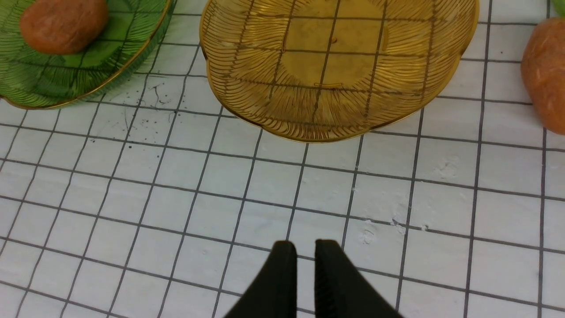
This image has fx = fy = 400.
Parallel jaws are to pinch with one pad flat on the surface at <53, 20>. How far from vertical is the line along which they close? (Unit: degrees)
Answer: 28°
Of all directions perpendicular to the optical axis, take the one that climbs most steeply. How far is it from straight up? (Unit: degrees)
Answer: 65°
